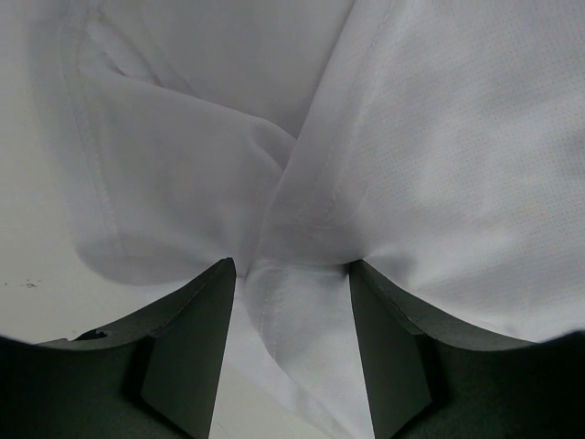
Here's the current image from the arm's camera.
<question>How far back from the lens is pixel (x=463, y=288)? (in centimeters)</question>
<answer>I'd say 16.0 centimeters.</answer>
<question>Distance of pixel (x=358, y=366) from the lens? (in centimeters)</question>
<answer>It's 19.0 centimeters away.</answer>
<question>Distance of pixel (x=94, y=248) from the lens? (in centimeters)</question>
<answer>Around 16.1 centimeters.</answer>
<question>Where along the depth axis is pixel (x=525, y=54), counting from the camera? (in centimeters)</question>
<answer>Looks like 11.5 centimeters.</answer>
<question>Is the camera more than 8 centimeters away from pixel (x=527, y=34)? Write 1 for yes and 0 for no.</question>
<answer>1</answer>
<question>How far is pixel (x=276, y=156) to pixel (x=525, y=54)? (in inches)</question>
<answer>Just about 3.5 inches.</answer>
